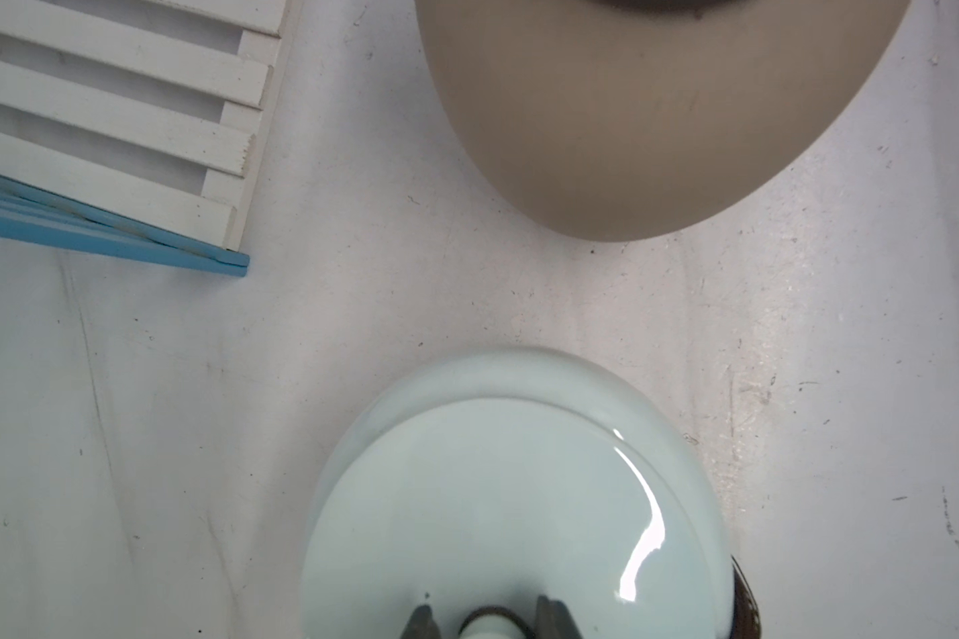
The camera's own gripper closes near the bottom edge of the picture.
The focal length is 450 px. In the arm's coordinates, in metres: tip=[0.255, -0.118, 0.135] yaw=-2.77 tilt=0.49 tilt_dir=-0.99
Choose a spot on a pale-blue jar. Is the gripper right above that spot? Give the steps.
Pale-blue jar: at (511, 506)
Going straight down, the gripper lands at: (479, 620)
Gap right in the image ≈ 0.007 m
Gap up in the image ≈ 0.024 m
Image right, in the arm's axes = (cos(yaw), sin(yaw)) = (cos(-2.77), sin(-2.77)) = (-0.932, -0.363)
Image up, in the arm's axes = (-sin(yaw), cos(yaw)) = (0.363, -0.932)
Move = gap right × image right + gap up × image up = 0.007 × (-0.932, -0.363) + 0.024 × (0.363, -0.932) = (0.002, -0.025) m
New position = tip + move = (0.255, -0.118) + (0.002, -0.025) = (0.257, -0.143) m
Distance to move = √(0.002² + (-0.025)²) = 0.025 m
Lined up (within 0.02 m)? 0.025 ≥ 0.02, so no
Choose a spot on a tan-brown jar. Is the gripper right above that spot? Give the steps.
Tan-brown jar: at (650, 121)
Going straight down, the gripper lands at: (479, 620)
Gap right in the image ≈ 0.037 m
Gap up in the image ≈ 0.099 m
Image right, in the arm's axes = (cos(yaw), sin(yaw)) = (cos(-2.77), sin(-2.77)) = (-0.932, -0.363)
Image up, in the arm's axes = (-sin(yaw), cos(yaw)) = (0.363, -0.932)
Move = gap right × image right + gap up × image up = 0.037 × (-0.932, -0.363) + 0.099 × (0.363, -0.932) = (0.001, -0.106) m
New position = tip + move = (0.255, -0.118) + (0.001, -0.106) = (0.256, -0.224) m
Distance to move = √(0.001² + (-0.106)²) = 0.106 m
Lined up (within 0.02 m)? 0.106 ≥ 0.02, so no
